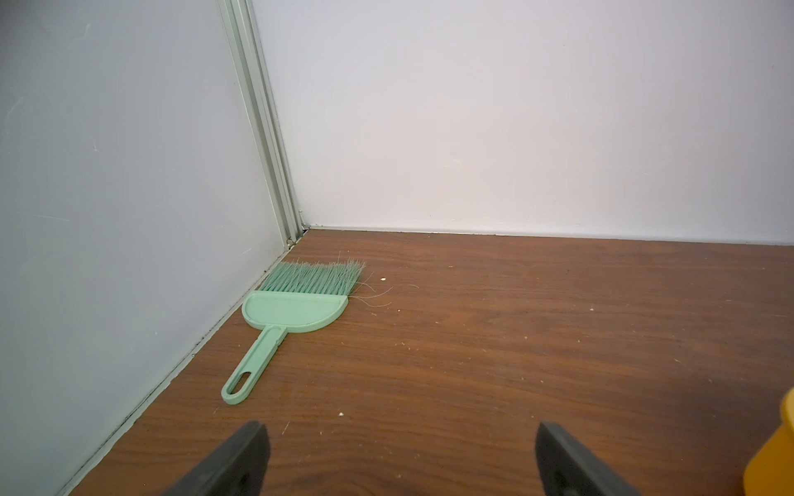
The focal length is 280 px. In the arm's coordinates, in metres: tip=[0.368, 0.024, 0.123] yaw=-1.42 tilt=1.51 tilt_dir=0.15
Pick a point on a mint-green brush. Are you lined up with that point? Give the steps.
Mint-green brush: at (297, 309)
Going straight down, the gripper lands: below the image
Error right in the image ≈ -0.118 m
Error up in the image ≈ 0.197 m
Image right, in the arm's axes = (cos(yaw), sin(yaw)) = (cos(-1.42), sin(-1.42)) = (0.150, -0.989)
Image up, in the arm's axes = (-sin(yaw), cos(yaw)) = (0.989, 0.150)
Move = error right × image right + error up × image up = -0.118 × (0.150, -0.989) + 0.197 × (0.989, 0.150) = (0.177, 0.146) m
New position = tip + move = (0.368, 0.024) + (0.177, 0.146) = (0.545, 0.170) m
Distance to move = √(0.177² + 0.146²) = 0.229 m
Lined up (within 0.02 m)? 0.229 ≥ 0.02, so no
